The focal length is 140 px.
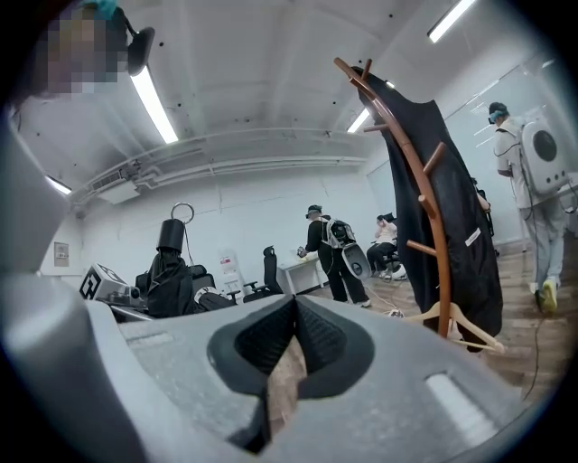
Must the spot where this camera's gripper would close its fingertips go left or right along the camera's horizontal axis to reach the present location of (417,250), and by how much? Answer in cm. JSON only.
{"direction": "right", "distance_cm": 40.2}

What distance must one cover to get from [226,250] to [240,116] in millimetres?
2814

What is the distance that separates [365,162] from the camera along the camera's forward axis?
11.633ft

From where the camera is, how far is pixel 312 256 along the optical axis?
9.179 ft

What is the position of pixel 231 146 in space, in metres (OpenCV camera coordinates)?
(-1.342, -1.794, 2.630)

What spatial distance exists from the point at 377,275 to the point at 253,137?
3.868 metres

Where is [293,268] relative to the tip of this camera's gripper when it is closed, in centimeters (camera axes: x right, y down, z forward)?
(3.7, 70.1, 241.5)

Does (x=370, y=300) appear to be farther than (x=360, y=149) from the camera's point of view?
No

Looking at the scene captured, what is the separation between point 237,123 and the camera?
248.4cm

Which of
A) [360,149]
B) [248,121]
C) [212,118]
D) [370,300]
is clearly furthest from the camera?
[360,149]

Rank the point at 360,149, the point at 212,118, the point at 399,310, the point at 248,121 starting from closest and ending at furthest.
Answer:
the point at 399,310
the point at 212,118
the point at 248,121
the point at 360,149

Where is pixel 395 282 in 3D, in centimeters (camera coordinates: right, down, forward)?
(172.7, 91.7, 190.1)

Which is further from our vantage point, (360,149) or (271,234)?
(360,149)

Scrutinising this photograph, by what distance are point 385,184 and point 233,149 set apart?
12.545ft

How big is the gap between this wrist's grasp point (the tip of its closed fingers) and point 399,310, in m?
1.894

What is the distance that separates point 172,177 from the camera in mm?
2147

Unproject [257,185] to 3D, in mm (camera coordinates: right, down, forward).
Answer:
(-777, -952, 2962)

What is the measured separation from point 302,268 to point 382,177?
3100mm

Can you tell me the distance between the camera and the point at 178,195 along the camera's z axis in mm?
2449

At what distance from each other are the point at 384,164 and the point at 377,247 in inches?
86.92

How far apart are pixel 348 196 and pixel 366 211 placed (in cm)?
67.2

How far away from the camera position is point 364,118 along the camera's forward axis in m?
1.970

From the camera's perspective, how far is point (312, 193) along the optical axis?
328.6 centimetres

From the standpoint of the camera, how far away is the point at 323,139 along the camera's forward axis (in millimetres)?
3119

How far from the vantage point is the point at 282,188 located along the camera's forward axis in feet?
10.182

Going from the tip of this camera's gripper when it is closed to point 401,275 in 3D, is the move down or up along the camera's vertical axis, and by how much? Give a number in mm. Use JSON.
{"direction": "down", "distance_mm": 729}

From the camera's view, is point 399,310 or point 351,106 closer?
point 399,310
